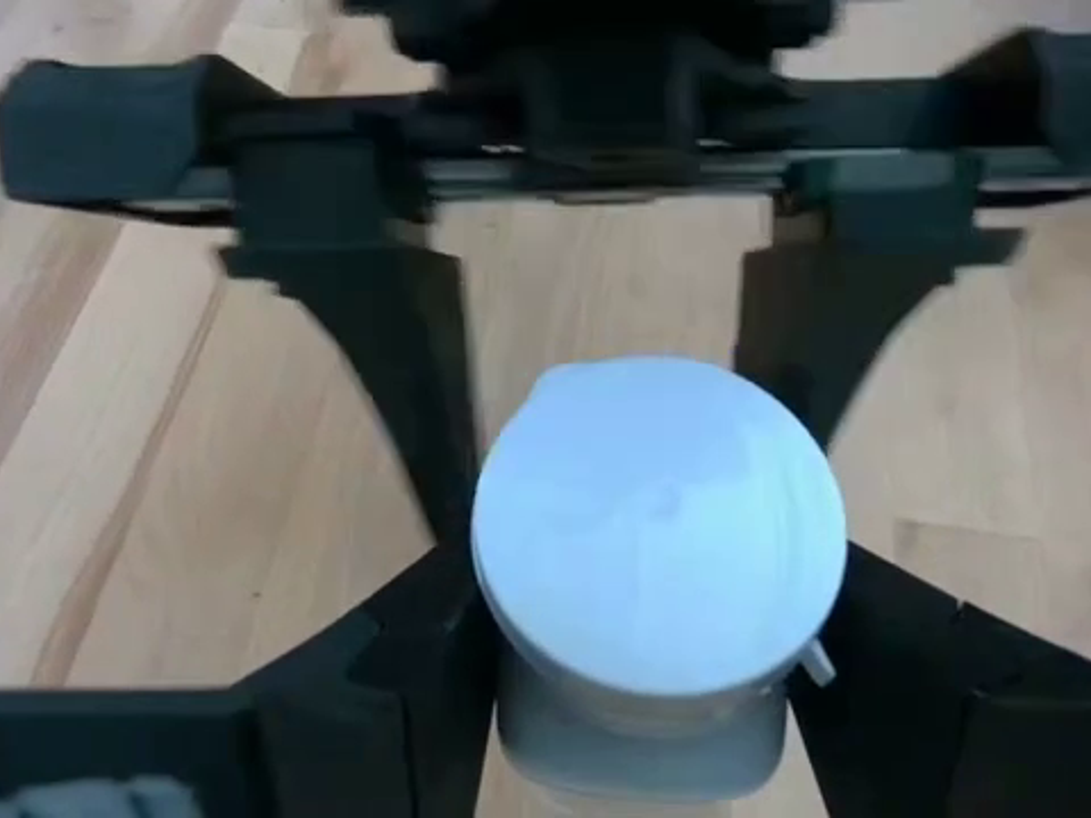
The true width of the cap is 38 mm.
